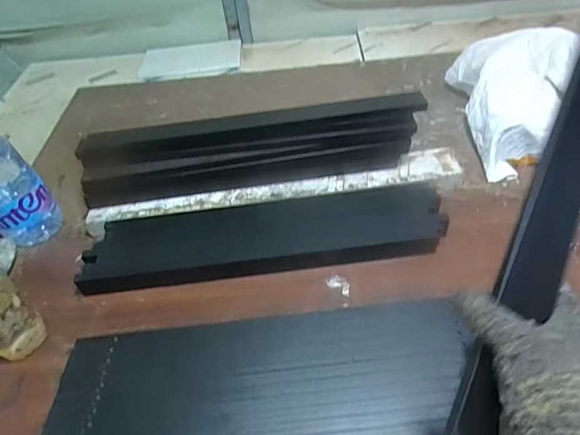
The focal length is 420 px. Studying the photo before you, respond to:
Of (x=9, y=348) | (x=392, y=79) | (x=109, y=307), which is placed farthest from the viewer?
(x=392, y=79)

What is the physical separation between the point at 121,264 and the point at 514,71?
791 mm

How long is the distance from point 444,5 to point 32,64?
46.05 inches

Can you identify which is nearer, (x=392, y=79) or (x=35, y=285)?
(x=35, y=285)

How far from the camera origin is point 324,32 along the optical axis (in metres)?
1.22

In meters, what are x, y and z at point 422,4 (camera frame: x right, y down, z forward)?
(0.392, -0.628, 1.238)

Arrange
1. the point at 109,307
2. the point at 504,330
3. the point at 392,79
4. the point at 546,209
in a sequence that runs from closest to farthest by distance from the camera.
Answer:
the point at 504,330
the point at 546,209
the point at 109,307
the point at 392,79

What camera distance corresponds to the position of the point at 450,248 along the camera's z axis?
660 mm

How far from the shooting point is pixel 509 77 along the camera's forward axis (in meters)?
0.80

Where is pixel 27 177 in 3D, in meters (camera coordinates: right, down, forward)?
(-0.426, -0.064, 0.680)

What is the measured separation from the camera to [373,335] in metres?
0.53

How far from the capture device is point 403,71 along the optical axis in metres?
1.04

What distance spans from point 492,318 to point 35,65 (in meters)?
1.26

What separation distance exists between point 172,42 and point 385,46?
0.60m

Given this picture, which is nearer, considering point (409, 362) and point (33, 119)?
point (409, 362)

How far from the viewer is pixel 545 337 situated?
27.3 centimetres

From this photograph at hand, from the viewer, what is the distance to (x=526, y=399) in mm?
254

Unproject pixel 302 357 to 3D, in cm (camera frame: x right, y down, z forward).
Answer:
(1.5, 17.4, 52.2)

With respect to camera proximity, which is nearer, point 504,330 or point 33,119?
point 504,330

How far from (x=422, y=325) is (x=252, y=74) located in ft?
2.62

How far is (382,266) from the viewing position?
0.65 meters

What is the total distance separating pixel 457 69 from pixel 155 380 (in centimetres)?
84.5

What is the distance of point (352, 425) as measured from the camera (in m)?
0.46
